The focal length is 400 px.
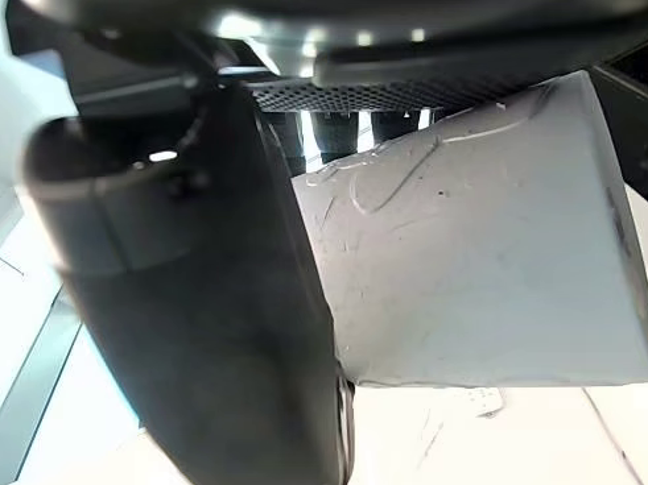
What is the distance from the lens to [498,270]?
3.02 inches

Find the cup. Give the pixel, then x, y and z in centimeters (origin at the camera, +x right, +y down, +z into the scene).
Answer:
[491, 260], at (3.4, 0.4, 7.7)

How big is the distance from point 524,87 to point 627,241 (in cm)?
3.3

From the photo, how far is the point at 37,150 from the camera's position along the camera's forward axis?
47 mm

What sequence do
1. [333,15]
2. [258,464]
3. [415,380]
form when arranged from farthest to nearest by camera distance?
[415,380] → [258,464] → [333,15]

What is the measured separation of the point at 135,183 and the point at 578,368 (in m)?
0.09

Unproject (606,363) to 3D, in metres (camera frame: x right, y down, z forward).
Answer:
(0.056, 0.024, 0.074)

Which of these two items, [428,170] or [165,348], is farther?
[428,170]

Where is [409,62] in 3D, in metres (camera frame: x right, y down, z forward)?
(0.011, -0.024, 0.051)

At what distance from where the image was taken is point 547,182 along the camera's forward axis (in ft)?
0.23

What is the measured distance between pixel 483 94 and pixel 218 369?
0.205 ft

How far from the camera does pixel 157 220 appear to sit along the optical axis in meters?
0.05

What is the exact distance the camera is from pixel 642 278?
0.07 m

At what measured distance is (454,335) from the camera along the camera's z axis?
85mm

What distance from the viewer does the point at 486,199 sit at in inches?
2.96

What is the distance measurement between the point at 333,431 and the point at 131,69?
60 mm

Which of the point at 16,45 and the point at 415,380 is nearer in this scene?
the point at 16,45

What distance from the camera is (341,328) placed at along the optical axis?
0.10 metres
